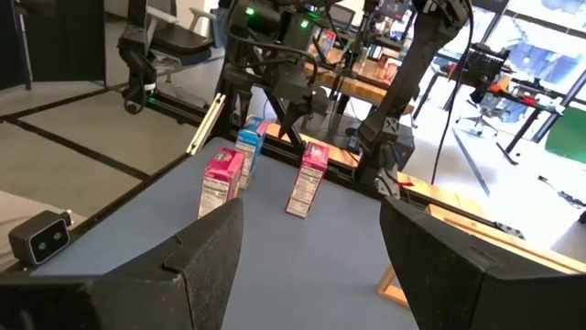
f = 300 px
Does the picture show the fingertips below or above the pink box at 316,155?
below
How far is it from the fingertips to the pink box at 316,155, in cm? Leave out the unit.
40.9
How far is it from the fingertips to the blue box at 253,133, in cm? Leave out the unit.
42.1
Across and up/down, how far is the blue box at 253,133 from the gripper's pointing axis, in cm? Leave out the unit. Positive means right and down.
[-7.7, 7.9]
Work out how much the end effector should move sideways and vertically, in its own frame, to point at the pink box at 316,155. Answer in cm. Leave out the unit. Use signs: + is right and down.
[3.2, 11.4]
